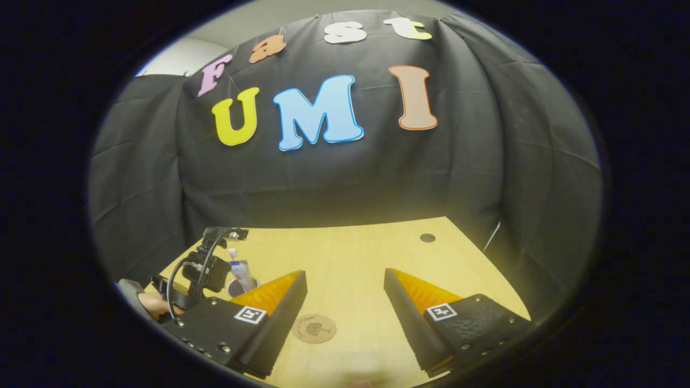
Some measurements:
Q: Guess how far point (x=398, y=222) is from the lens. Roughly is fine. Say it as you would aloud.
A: sixty-seven centimetres
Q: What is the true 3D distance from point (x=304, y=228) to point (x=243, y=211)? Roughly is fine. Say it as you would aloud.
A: thirty-seven centimetres
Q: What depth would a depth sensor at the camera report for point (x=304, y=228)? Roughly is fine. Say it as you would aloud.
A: seventy-three centimetres
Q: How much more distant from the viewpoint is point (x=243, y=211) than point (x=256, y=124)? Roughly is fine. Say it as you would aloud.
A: fourteen centimetres
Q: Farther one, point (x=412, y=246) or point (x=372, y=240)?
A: point (x=372, y=240)
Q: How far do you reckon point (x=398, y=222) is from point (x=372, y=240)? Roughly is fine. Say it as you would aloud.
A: sixteen centimetres
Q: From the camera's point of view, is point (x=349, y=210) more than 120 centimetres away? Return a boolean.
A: false
